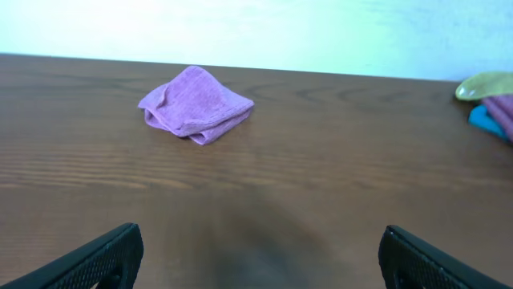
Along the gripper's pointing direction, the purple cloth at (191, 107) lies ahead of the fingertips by fourteen inches.
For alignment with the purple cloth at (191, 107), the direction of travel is left.
